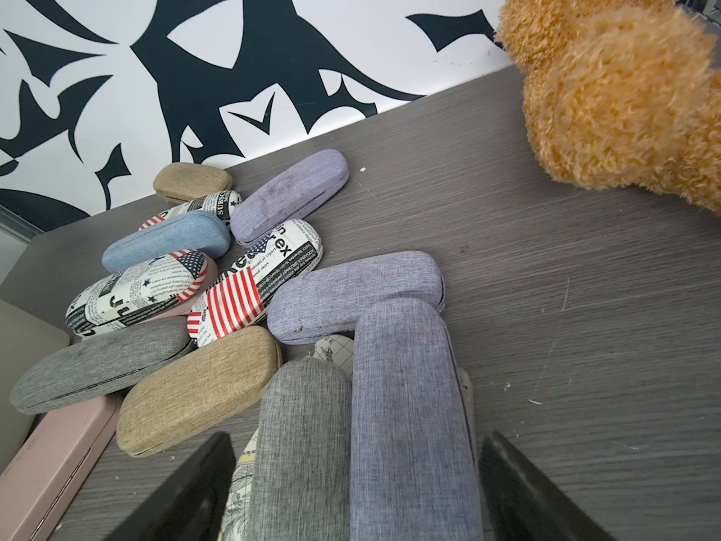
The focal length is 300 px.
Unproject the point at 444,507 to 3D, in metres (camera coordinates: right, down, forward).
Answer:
(0.039, 0.101, 0.138)

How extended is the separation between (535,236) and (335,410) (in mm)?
214

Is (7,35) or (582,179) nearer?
(582,179)

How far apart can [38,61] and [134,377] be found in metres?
0.459

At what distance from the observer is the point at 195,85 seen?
449 mm

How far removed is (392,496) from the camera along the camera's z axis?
0.465 feet

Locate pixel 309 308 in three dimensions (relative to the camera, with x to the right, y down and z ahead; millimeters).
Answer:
(-43, 30, 256)

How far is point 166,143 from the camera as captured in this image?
515 millimetres

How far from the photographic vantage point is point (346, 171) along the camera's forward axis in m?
0.361

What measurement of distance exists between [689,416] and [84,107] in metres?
0.753

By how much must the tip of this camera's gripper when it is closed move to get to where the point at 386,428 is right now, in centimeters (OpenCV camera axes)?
(1.3, 2.6, 6.3)

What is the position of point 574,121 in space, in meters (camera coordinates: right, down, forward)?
(0.102, -0.066, 0.144)

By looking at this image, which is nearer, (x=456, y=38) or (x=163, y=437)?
(x=163, y=437)

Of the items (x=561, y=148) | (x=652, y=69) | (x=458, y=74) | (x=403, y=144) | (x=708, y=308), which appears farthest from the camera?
(x=458, y=74)

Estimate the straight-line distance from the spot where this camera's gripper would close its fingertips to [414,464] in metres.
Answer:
0.069

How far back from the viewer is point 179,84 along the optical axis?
0.448 metres

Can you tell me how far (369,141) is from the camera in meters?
0.422

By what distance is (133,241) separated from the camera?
0.360m

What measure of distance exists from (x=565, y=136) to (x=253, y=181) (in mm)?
418

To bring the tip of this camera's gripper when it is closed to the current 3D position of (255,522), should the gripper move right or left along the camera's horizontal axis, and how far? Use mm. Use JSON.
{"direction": "left", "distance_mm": 54}

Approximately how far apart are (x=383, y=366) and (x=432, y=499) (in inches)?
2.48

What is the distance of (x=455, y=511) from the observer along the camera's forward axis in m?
0.136

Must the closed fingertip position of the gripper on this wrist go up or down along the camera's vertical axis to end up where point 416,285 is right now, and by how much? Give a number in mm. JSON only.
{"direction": "up", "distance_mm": 41}

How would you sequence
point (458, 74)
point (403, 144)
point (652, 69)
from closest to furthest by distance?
point (652, 69), point (403, 144), point (458, 74)

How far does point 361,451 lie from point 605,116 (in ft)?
0.611

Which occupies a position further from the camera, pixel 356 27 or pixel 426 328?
pixel 356 27

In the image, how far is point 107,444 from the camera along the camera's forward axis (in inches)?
11.80
